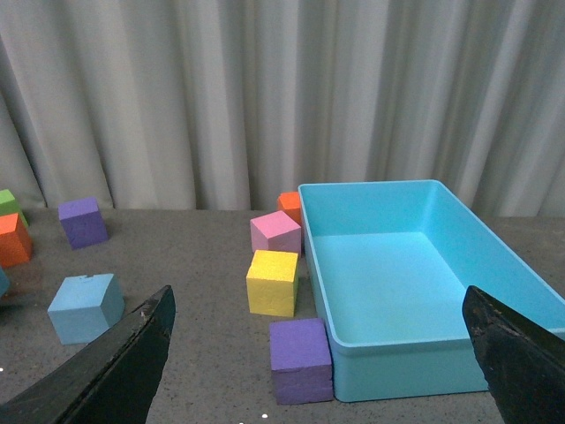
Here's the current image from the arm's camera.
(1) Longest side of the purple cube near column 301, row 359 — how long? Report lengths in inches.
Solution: around 3.2 in
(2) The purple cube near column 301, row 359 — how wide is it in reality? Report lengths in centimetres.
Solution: I'd put it at 5.7 cm.
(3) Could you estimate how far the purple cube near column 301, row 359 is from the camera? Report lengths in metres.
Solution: Somewhere near 0.337 m.
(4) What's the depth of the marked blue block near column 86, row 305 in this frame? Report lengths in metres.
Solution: Estimated at 0.402 m.
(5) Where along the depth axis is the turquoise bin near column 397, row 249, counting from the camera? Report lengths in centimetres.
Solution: It's about 59.4 cm away.
